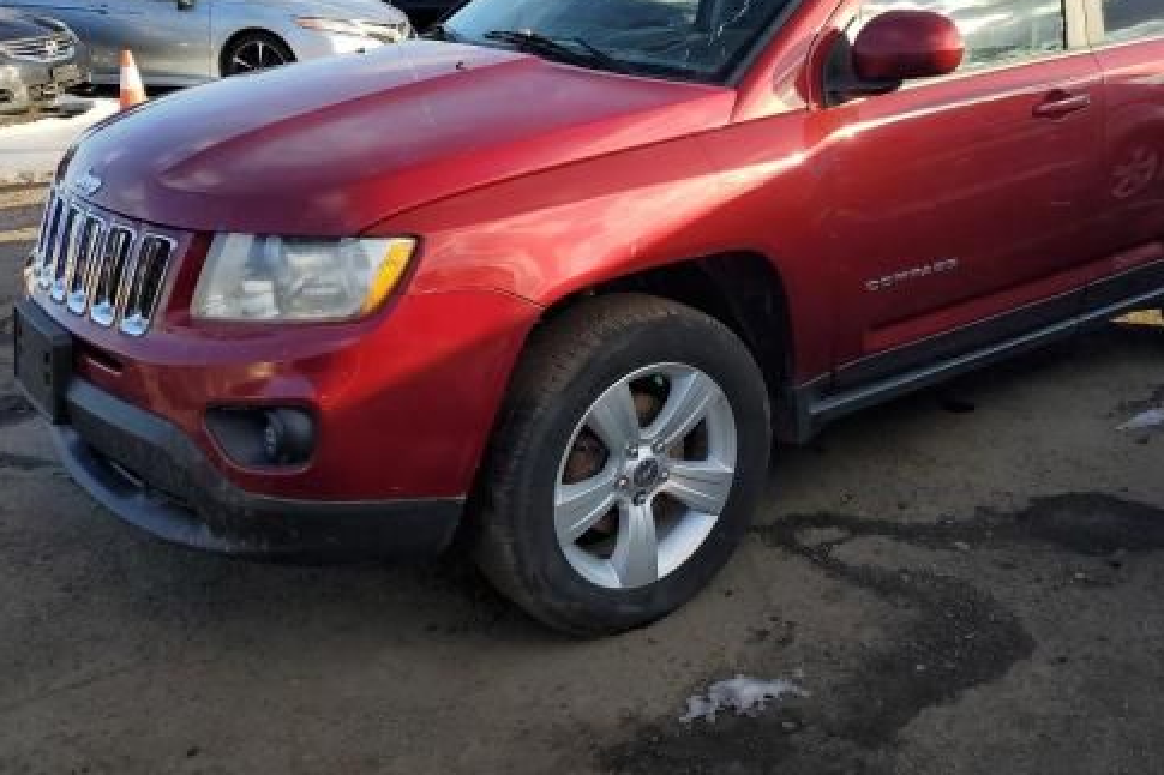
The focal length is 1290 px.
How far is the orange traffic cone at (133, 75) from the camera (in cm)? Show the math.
Edges: (127, 48), (133, 107)
Physical span ≈ 32.3 cm
Span in the image = sqrt((133 - 127)^2 + (107 - 48)^2) = 59 px
Depth = focal length * physical span / span in the image = 1290 * 32.3 / 59 = 706.2 cm
